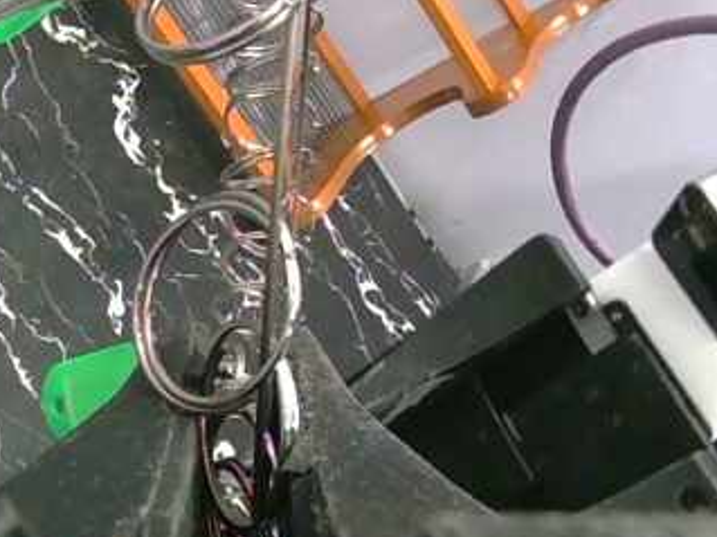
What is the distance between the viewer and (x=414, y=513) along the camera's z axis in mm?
80

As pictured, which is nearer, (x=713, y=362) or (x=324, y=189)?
(x=713, y=362)

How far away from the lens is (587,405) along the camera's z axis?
304 millimetres

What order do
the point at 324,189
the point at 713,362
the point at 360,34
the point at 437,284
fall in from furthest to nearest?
1. the point at 437,284
2. the point at 360,34
3. the point at 324,189
4. the point at 713,362

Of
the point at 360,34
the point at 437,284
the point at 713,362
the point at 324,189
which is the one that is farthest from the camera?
the point at 437,284

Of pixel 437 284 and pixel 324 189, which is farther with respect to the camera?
pixel 437 284

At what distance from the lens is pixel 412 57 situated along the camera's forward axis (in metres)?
0.733

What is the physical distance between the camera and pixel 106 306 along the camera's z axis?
47.3 cm

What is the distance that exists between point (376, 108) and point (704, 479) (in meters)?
0.475

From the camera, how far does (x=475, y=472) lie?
1.041 feet

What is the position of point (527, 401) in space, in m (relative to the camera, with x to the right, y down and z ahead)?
(0.052, 0.041, 0.313)

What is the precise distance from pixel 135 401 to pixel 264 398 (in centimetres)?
1.4

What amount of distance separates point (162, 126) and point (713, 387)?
362 millimetres

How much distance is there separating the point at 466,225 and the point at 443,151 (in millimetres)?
68

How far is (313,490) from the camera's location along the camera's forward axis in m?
0.083

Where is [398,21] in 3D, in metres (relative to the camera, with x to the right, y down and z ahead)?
(0.029, -0.184, 0.722)

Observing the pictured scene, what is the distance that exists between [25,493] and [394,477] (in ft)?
0.103

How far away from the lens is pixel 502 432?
1.031 ft

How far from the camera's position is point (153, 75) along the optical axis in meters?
0.572

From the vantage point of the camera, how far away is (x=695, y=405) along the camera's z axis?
0.986 ft

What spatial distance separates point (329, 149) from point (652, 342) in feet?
1.340

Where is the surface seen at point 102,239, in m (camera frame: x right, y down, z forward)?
(-0.132, -0.015, 0.488)
